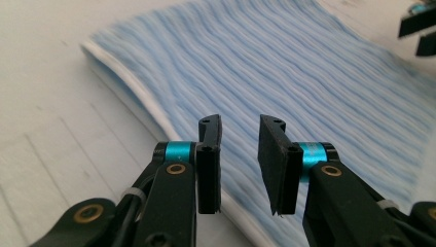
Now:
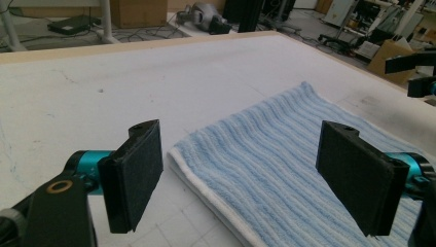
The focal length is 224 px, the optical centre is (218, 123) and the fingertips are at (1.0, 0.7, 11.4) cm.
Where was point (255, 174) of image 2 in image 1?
[180, 70]
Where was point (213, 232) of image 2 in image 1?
[123, 123]
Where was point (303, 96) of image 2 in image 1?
out of view
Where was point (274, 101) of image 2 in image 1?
out of view
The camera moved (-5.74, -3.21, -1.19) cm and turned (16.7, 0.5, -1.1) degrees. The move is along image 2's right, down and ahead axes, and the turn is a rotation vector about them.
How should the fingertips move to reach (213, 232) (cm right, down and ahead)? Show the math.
Match in image 1: (123, 123)
Lens distortion: small
With the camera's turn undone = (123, 123) rotated by (-16.7, -0.5, 1.1) degrees = (116, 188)
Shift in x = 116 - 213 = -97 px
Pixels from centre = 116 - 218 = -102 px
Depth = (focal length · move right - pixels from centre · move ahead) / shift = (224 · (-5.74) - (-102) · (-1.19)) / (-97) = (-1285.76 - 121.38) / (-97) = -1407.14 / (-97) = 14.5 cm
Right of the camera = (x - centre x) · depth / focal length = (213 - 218) · 14.5 / 224 = -0.3 cm
Down from the camera = (y - centre y) · depth / focal length = (232 - 123) · 14.5 / 224 = 7.1 cm
From the fingertips = (right, down, depth) - fingertips = (-0.3, 7.1, 14.5) - (1.0, 0.7, 11.4) = (-1.3, 6.4, 3.1) cm
Between the fingers? no
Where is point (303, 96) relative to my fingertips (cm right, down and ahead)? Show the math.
Match in image 1: out of view, so can't triangulate
Depth ≈ 34.1 cm
Right of the camera ≈ 13.1 cm
Down from the camera ≈ -4.2 cm
From the fingertips = (right, down, depth) - fingertips = (13.1, -4.2, 34.1) - (1.0, 0.7, 11.4) = (12.1, -4.9, 22.7) cm
Between the fingers? no
